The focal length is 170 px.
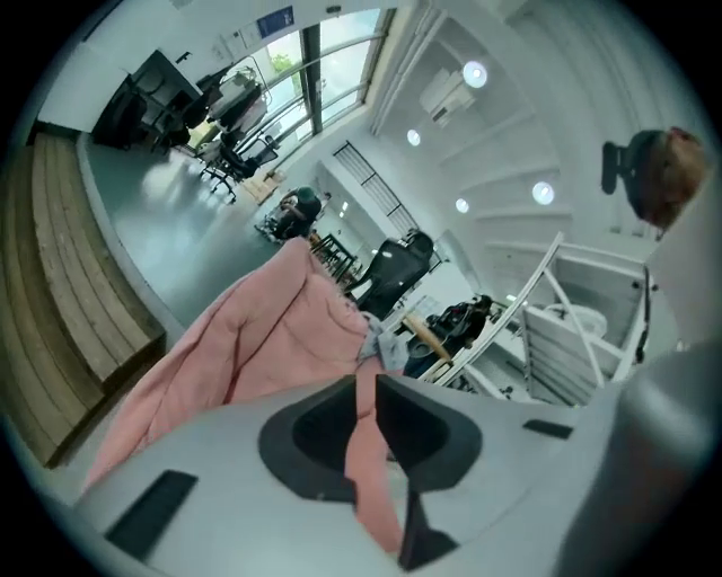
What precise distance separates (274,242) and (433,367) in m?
2.825

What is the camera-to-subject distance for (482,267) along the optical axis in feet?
19.600

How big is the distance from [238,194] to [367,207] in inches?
165.59

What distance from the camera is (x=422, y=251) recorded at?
114.3cm

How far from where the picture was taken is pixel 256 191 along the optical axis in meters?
3.352

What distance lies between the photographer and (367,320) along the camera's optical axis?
2.294 feet

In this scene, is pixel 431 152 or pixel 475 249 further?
pixel 475 249

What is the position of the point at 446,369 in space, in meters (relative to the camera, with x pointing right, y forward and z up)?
(0.449, 0.817, -0.420)

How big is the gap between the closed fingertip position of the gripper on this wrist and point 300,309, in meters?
0.488

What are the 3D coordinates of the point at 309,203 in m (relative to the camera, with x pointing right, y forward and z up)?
(-0.763, 2.249, 1.272)

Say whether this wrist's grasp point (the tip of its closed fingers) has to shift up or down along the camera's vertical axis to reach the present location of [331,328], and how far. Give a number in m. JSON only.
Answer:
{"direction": "down", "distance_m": 0.080}

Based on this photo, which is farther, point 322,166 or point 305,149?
point 322,166

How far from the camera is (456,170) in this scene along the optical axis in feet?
13.670

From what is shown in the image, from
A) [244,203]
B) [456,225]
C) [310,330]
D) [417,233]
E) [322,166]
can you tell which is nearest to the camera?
[310,330]

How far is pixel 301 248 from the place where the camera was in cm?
53.5

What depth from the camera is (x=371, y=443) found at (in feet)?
1.455

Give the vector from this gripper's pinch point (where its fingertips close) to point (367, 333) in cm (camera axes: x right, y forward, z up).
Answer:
(1.1, 55.5, -11.4)

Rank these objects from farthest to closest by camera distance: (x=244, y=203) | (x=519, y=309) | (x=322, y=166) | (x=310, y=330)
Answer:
(x=322, y=166), (x=244, y=203), (x=519, y=309), (x=310, y=330)

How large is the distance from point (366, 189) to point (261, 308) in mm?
6438

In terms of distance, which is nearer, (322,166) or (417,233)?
(417,233)

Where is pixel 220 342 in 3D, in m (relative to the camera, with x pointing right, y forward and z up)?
(-0.308, 0.300, -0.111)

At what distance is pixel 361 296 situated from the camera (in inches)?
48.61

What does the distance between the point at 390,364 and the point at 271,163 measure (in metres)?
5.246

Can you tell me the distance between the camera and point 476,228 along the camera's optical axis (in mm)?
5330

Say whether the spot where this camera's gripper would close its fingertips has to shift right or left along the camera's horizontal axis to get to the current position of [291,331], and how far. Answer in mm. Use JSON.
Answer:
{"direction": "left", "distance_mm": 243}

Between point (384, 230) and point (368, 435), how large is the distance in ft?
20.751

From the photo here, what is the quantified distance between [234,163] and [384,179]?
5111mm
